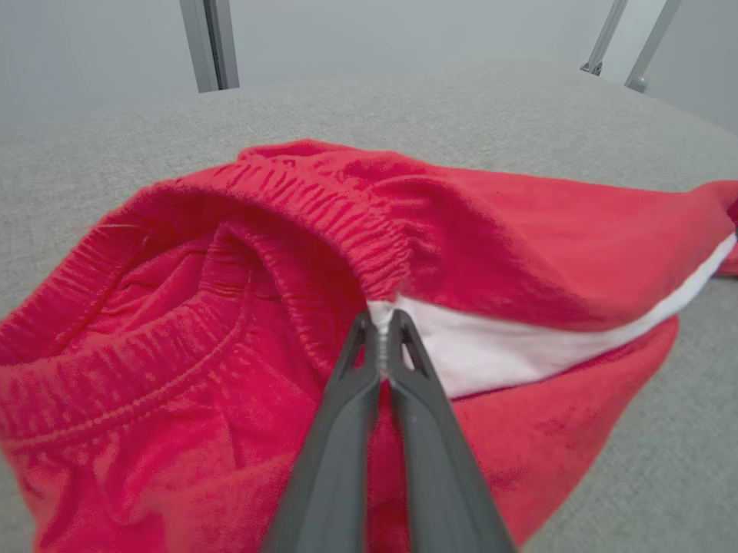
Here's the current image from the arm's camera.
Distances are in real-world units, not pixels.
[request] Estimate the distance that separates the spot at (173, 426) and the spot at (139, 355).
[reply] 22 mm
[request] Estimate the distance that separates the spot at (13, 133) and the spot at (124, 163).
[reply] 73 mm
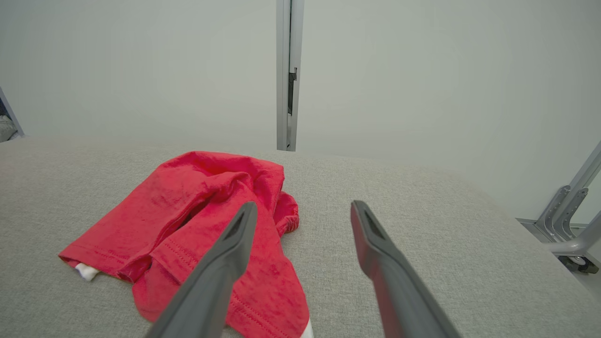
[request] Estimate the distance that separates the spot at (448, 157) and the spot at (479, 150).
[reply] 85 mm
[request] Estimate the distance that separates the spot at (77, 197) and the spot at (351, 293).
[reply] 330 mm
